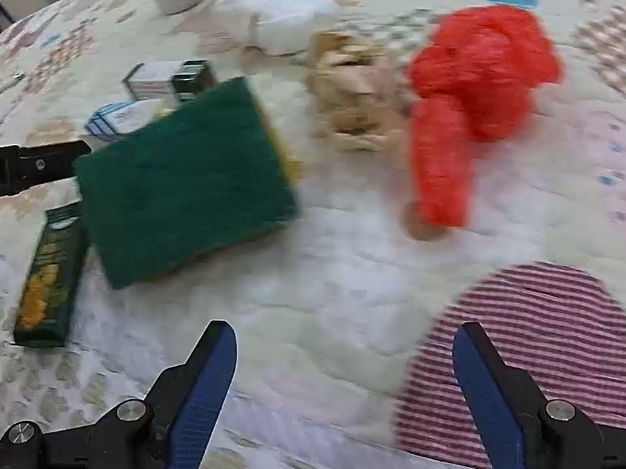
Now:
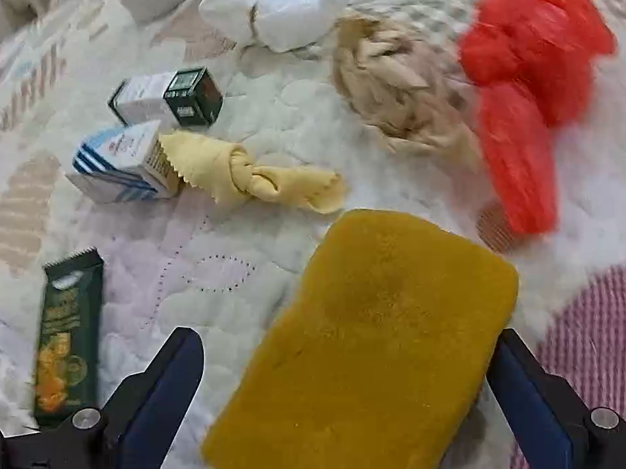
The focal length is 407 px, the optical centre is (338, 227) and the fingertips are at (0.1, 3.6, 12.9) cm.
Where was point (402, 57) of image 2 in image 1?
[361, 68]
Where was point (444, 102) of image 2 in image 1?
[391, 109]
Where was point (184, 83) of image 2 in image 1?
[189, 71]
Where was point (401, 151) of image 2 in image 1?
[345, 145]
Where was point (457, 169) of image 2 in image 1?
[394, 166]
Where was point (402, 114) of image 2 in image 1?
[352, 115]
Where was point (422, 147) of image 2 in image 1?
[362, 143]
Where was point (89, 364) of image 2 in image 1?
[70, 291]
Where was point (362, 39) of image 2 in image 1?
[331, 50]
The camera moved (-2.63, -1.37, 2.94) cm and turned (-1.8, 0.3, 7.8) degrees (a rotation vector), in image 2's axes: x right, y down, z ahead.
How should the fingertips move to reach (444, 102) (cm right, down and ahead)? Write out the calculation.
In image 1: (391, 109)
Lens distortion: too large to triangulate
Depth by eye ≈ 14.8 cm
Right of the camera ≈ 4.1 cm
Down from the camera ≈ -4.8 cm
From the fingertips = (right, down, depth) − fingertips = (4.1, -4.8, 14.8) − (0.1, 3.6, 12.9) = (4.0, -8.4, 1.9) cm
Would closing now pinch that exact spot? no
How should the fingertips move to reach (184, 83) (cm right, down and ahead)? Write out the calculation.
In image 1: (189, 71)
Lens distortion: too large to triangulate
Depth by eye ≈ 19.6 cm
Right of the camera ≈ -8.2 cm
Down from the camera ≈ -7.7 cm
From the fingertips = (right, down, depth) − fingertips = (-8.2, -7.7, 19.6) − (0.1, 3.6, 12.9) = (-8.3, -11.3, 6.7) cm
Would closing now pinch that exact spot? no
